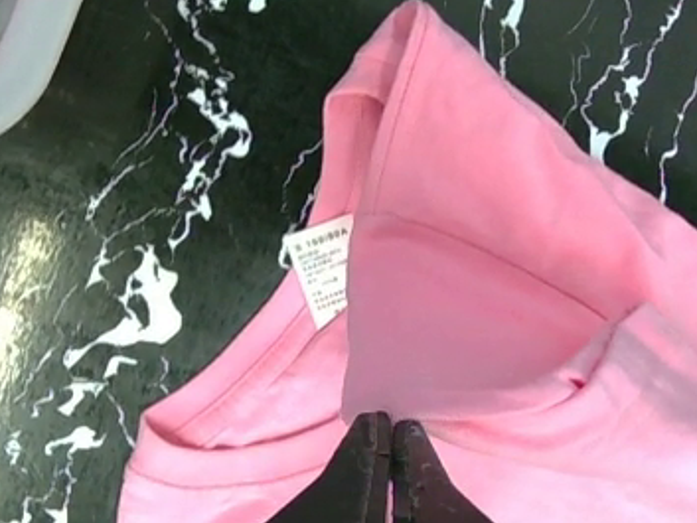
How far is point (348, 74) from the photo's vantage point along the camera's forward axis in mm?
316

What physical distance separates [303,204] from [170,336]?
3.04 inches

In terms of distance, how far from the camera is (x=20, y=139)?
30.6cm

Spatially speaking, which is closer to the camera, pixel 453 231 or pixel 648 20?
pixel 453 231

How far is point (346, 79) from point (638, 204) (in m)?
0.142

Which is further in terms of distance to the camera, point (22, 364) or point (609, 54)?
point (609, 54)

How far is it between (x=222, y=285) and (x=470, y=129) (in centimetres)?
12.0

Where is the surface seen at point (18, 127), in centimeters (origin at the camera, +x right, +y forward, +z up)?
(-12.4, 30.6, 5.0)

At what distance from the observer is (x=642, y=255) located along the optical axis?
0.338m

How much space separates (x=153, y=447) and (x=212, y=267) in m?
0.077

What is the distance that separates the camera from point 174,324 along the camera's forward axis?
1.053ft

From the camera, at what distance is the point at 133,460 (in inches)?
12.55

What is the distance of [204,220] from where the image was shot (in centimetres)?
32.0

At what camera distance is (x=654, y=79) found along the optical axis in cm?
35.2

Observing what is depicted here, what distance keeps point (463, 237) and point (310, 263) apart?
0.065 m

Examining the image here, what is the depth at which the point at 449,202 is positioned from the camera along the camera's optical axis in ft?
1.050

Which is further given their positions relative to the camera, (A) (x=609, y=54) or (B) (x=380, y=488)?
(A) (x=609, y=54)

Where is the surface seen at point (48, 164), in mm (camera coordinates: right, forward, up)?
(-114, 308, 36)

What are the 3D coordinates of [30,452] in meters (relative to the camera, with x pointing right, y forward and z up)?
(-0.129, 0.314, -0.078)

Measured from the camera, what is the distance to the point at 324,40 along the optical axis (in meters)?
0.324

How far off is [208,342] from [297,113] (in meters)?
0.101

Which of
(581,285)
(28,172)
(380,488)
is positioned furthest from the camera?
(581,285)

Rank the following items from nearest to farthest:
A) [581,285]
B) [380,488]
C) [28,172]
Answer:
[380,488], [28,172], [581,285]
